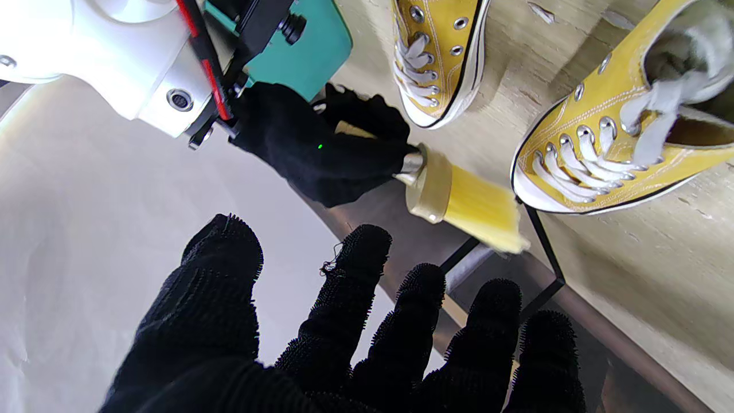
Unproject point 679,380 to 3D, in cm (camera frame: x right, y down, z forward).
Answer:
(37.8, 19.0, 36.1)

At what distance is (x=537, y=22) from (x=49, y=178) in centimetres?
99.6

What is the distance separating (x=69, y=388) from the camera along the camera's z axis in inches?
24.40

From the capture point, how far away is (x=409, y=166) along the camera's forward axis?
0.660ft

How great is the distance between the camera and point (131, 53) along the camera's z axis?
0.484 ft

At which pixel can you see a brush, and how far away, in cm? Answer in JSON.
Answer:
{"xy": [465, 201], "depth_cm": 20.8}

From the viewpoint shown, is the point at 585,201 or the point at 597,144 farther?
the point at 585,201

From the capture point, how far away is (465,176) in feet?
0.70

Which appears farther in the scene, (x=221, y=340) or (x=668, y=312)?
(x=668, y=312)

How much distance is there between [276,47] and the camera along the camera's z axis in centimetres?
38.1

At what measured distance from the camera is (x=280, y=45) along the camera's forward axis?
15.08 inches

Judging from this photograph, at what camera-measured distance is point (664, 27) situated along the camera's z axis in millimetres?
101

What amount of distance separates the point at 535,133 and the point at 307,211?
0.50 metres

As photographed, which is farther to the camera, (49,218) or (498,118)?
(49,218)

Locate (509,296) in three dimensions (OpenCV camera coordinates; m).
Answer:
(0.055, 0.028, 0.114)

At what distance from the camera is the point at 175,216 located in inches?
27.07

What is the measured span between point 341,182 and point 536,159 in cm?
13.7

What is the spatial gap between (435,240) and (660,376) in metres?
0.34
